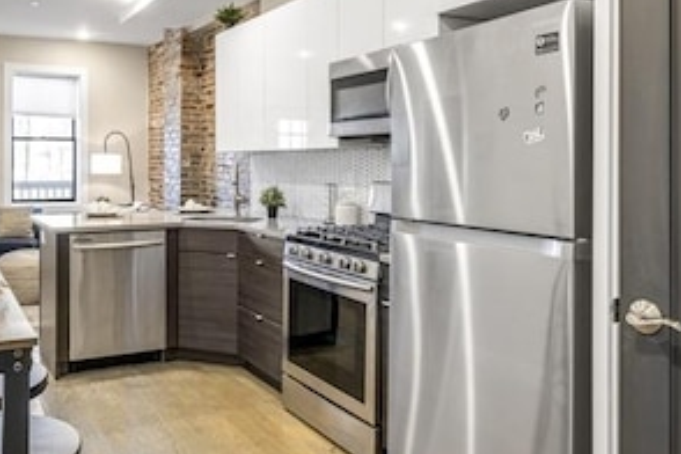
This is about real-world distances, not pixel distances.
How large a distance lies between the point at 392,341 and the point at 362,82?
142cm

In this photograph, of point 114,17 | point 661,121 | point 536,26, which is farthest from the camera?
point 114,17

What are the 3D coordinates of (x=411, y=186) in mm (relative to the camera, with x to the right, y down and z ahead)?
(227, -149, 2366)

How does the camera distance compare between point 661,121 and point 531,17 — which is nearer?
point 661,121

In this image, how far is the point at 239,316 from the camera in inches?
170

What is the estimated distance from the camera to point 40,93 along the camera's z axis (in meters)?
7.34

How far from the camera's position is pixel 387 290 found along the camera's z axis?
2841 mm

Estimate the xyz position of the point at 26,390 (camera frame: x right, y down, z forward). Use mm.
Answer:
(-582, 301, 1173)

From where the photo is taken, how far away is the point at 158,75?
707cm

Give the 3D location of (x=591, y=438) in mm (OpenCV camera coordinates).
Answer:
(628, 539, 1903)

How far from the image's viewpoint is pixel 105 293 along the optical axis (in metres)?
4.11

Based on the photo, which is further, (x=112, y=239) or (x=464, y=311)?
(x=112, y=239)

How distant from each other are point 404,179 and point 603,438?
100cm

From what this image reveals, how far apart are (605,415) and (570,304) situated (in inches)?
10.9

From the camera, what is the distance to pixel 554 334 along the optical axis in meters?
1.92

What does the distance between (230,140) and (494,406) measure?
130 inches

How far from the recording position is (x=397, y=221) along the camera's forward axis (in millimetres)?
2457

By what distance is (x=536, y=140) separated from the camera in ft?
6.31

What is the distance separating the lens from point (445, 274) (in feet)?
7.34

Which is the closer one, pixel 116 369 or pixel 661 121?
pixel 661 121

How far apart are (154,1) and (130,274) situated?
258 centimetres

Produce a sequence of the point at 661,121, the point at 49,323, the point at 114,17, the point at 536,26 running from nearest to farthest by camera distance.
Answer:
the point at 661,121 < the point at 536,26 < the point at 49,323 < the point at 114,17

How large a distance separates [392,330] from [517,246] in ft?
2.24
